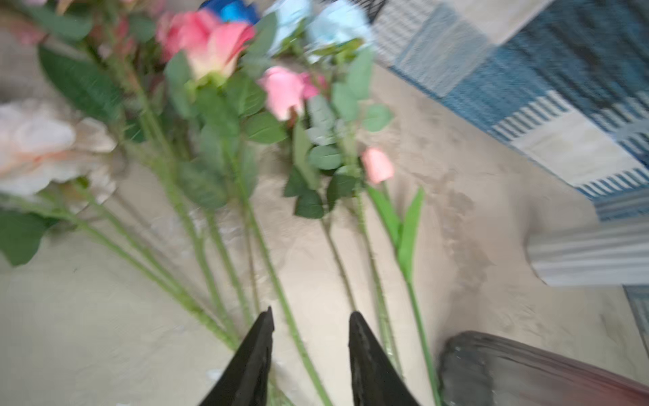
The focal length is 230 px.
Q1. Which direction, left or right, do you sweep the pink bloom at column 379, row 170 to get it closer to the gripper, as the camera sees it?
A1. left

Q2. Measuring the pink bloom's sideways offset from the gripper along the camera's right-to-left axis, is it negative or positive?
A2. negative

